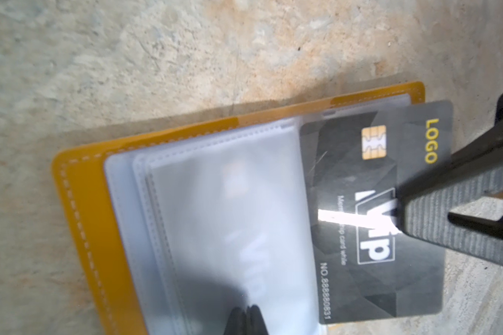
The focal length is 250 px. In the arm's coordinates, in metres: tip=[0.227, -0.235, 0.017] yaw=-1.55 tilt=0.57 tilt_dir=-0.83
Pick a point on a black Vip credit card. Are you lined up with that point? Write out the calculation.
Black Vip credit card: pixel (379, 269)
Spot straight below the gripper: (242, 309)
Gap right in the picture ≈ 0.056 m
Gap up in the picture ≈ 0.011 m
Picture right, in the arm's axes = (cos(yaw), sin(yaw)) = (cos(-1.55), sin(-1.55)) = (0.021, -1.000)
Picture up, in the arm's axes = (-sin(yaw), cos(yaw)) = (1.000, 0.021)
Move = gap right · picture right + gap up · picture up = 0.056 · (0.021, -1.000) + 0.011 · (1.000, 0.021) = (0.012, -0.056) m
Goal = tip + move = (0.227, -0.235) + (0.012, -0.056) = (0.239, -0.291) m
Distance to move = √(0.012² + (-0.056)²) = 0.057 m
Lined up (within 0.02 m)? 0.057 ≥ 0.02, so no
